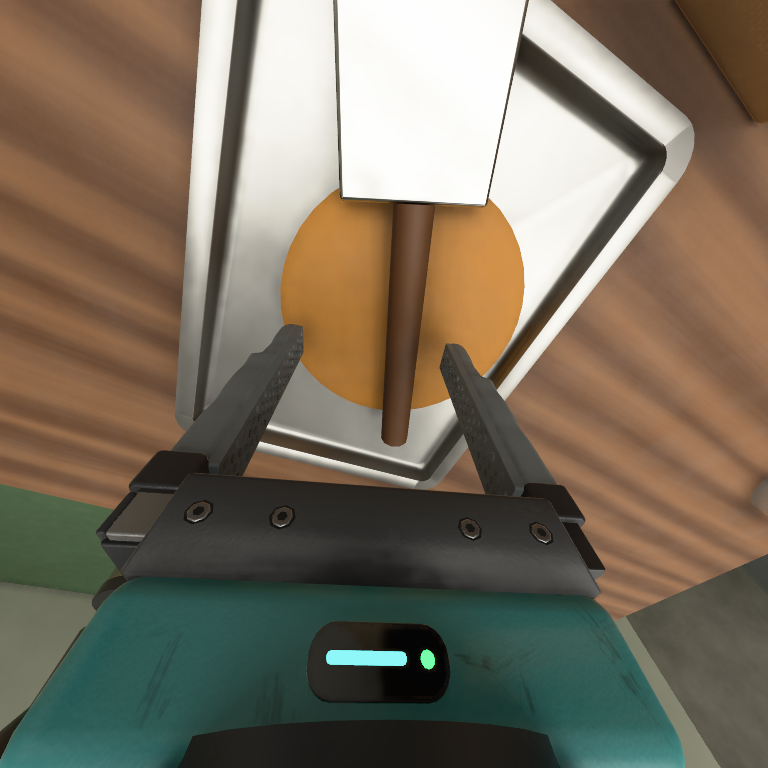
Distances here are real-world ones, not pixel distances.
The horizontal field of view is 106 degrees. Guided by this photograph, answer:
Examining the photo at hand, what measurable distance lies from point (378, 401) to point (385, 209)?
0.121 meters

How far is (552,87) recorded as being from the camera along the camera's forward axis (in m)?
0.131

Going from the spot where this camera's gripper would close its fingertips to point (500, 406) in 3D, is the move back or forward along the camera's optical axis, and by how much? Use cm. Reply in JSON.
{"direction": "back", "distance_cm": 5.2}

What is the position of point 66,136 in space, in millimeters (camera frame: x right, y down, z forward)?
(-150, -117, 135)

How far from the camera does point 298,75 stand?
12.7cm

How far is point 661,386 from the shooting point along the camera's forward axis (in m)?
0.237

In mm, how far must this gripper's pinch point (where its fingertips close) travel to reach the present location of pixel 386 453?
123

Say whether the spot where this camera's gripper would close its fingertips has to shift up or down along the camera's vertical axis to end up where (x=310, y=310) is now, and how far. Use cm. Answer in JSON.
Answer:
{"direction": "up", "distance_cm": 2.3}

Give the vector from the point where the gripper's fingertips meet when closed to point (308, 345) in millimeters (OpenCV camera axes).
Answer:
(-43, -3, 16)

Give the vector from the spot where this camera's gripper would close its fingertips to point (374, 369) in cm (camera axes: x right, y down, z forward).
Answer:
(-0.1, 1.1, 2.9)

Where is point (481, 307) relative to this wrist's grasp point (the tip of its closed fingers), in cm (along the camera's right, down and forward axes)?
(6.6, -2.6, 0.9)

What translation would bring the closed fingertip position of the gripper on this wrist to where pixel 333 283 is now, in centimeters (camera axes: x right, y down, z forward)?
(-2.3, -3.6, -0.3)

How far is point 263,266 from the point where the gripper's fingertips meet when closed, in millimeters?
81

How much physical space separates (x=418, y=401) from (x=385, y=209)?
0.408 feet

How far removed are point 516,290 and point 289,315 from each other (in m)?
0.138

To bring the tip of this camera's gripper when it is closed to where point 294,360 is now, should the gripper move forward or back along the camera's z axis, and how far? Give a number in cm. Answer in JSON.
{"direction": "back", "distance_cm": 2.1}

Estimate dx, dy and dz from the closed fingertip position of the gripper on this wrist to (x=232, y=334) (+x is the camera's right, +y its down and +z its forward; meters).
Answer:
(-0.094, -0.011, 0.022)

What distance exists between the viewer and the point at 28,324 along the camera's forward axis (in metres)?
0.181

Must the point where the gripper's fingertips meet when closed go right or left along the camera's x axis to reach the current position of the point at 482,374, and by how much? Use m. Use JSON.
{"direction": "right", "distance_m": 0.076}

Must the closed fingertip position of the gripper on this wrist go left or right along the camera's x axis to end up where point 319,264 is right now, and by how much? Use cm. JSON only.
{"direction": "left", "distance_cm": 3.0}
